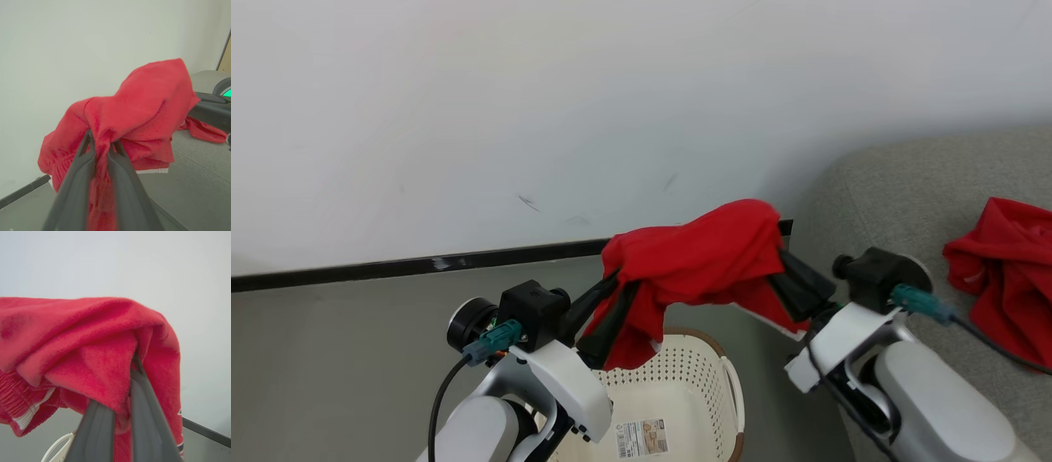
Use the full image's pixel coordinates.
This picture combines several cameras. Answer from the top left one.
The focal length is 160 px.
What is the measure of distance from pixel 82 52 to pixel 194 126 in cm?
42.9

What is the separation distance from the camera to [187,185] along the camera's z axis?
1.442 ft

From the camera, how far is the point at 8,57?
392 millimetres

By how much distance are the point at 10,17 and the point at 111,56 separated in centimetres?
37.6

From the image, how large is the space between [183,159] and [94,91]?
1.354 feet

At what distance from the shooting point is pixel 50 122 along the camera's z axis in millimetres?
573

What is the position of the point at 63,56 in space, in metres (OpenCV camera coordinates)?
(-0.169, -0.195, 0.498)

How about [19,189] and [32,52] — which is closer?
[32,52]

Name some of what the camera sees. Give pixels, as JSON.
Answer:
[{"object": "garment", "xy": [145, 96]}]

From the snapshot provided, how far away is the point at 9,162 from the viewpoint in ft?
1.72

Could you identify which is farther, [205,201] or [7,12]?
[205,201]

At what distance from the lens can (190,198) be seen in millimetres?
437

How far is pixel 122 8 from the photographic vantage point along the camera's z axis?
565 mm

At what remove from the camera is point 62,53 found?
0.49 metres

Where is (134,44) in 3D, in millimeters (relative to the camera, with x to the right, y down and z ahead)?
(86, -320, 700)

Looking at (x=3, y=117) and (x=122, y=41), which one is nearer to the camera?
(x=3, y=117)

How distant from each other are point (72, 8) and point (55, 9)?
0.177 feet

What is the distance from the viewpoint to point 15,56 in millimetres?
402
